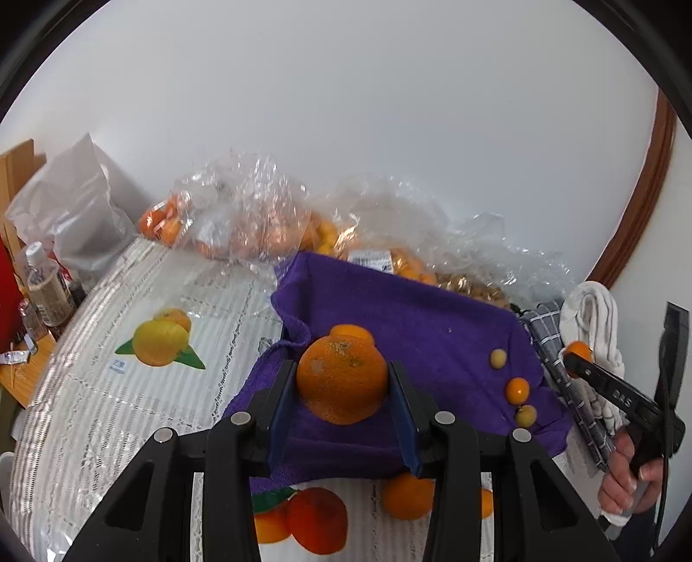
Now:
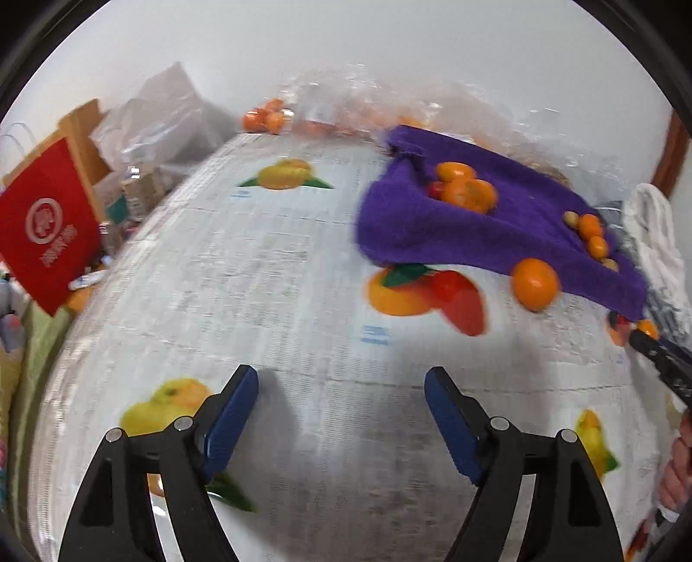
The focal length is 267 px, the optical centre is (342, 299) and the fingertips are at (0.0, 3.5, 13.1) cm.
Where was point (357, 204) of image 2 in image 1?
[224, 400]
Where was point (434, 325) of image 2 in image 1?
[290, 548]
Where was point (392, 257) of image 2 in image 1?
[257, 486]
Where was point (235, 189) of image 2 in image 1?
[112, 356]
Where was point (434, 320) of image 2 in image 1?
[290, 545]
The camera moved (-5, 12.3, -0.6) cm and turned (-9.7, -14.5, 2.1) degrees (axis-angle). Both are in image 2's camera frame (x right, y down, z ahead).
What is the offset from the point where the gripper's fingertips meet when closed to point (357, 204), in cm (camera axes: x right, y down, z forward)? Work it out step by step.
Match in image 1: (224, 400)
Lens distortion: too large to triangulate
Depth by eye ≈ 21.2 cm
Right of the camera ≈ 1.3 cm
Down from the camera ≈ -8.0 cm
From the fingertips = (right, down, depth) - fingertips = (1.3, -8.0, 21.2) - (0.0, 3.5, 13.1) = (1.3, -11.5, 8.1) cm
Between the fingers? no
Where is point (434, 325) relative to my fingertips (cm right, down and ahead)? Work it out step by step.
Match in image 1: (290, 548)
Lens distortion: too large to triangulate
Depth by eye ≈ 14.5 cm
Right of the camera ≈ 5.3 cm
Down from the camera ≈ 1.5 cm
From the fingertips = (right, down, depth) - fingertips = (5.3, 1.5, 14.5) - (0.0, 3.5, 13.1) = (5.3, -2.0, 1.4) cm
Between the fingers? no
